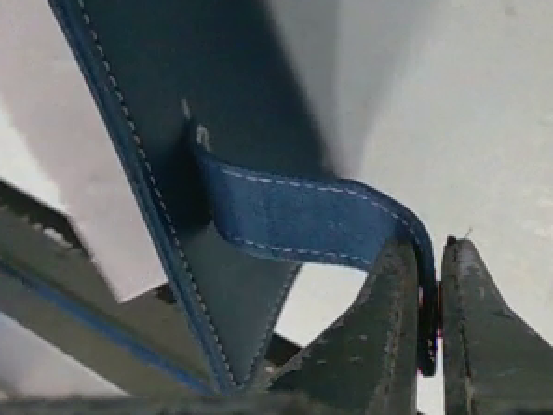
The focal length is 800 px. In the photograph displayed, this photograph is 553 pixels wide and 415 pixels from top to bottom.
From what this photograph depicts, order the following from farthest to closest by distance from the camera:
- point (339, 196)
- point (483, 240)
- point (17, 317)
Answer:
point (17, 317) > point (483, 240) > point (339, 196)

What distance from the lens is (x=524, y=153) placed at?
0.186 metres

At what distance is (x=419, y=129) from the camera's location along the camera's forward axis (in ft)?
0.664

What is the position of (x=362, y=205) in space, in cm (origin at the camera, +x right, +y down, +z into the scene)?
(1.6, 0.0, 14.6)

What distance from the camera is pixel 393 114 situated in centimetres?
20.5

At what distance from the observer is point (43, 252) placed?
0.414m

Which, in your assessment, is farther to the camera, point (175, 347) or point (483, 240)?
point (175, 347)

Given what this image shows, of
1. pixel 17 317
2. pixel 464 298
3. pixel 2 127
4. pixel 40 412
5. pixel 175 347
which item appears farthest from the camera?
pixel 17 317

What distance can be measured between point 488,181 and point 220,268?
0.230 feet

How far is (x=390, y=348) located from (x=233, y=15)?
12.5cm

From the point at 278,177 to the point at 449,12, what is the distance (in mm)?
56

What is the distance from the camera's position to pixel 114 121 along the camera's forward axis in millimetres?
157

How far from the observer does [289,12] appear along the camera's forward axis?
0.205 m

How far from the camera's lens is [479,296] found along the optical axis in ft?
0.357

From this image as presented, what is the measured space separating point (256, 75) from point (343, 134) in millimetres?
32

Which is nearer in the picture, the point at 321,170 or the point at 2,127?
the point at 321,170

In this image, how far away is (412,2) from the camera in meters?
0.178

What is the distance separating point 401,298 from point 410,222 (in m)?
0.033

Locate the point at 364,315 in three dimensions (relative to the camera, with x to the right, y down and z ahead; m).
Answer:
(0.012, 0.014, 0.104)

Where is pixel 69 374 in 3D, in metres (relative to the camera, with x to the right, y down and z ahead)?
(-0.119, 0.099, 0.517)

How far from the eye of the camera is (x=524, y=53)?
0.548ft

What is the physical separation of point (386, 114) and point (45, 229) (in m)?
0.236
